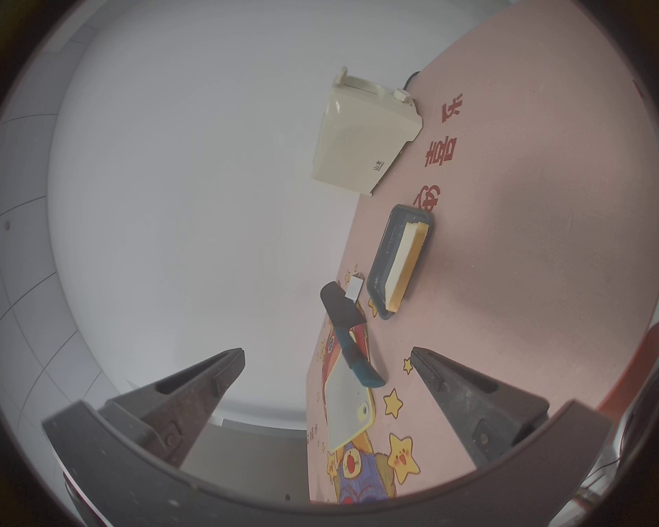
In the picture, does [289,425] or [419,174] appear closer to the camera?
[419,174]

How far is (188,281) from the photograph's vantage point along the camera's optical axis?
1.935 ft

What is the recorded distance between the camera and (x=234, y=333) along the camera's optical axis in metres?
0.70

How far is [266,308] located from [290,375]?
0.44 m

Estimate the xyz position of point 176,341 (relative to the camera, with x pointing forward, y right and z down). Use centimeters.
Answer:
(70.3, -78.9, 41.0)

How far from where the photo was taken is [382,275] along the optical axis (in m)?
0.30

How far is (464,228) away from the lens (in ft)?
0.48

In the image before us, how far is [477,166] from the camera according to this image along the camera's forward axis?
0.13m

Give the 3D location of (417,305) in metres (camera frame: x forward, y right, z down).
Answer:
(0.196, 0.105, 0.052)

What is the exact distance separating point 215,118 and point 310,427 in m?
1.12

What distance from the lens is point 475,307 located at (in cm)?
12.1

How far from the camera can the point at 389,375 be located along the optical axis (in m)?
0.21

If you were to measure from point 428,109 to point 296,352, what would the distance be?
3.022 feet

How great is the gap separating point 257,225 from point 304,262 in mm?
195

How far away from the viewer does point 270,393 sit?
894 millimetres

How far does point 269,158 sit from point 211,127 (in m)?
0.22

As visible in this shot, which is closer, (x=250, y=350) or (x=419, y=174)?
(x=419, y=174)

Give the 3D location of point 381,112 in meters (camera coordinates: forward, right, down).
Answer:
(0.221, 0.081, -0.234)

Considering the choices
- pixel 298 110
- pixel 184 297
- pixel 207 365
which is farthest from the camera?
pixel 184 297

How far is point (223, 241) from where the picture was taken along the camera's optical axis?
0.55m

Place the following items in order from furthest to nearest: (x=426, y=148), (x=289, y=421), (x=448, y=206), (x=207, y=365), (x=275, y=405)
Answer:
(x=289, y=421) → (x=275, y=405) → (x=426, y=148) → (x=448, y=206) → (x=207, y=365)

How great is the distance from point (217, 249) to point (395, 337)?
0.60 meters

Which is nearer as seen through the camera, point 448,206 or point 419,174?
point 448,206
